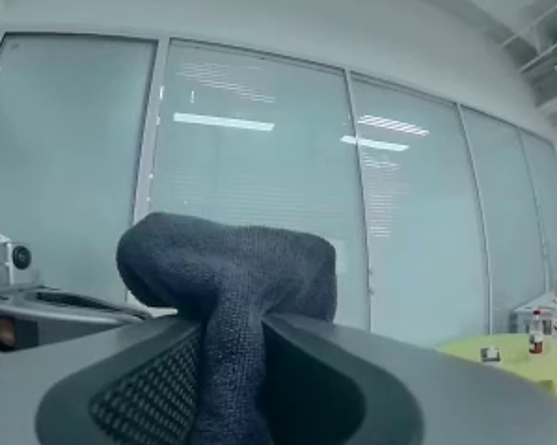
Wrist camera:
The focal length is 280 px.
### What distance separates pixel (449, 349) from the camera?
~1.463 meters

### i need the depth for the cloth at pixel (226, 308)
~0.100 meters

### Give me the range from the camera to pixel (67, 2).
~0.975 meters

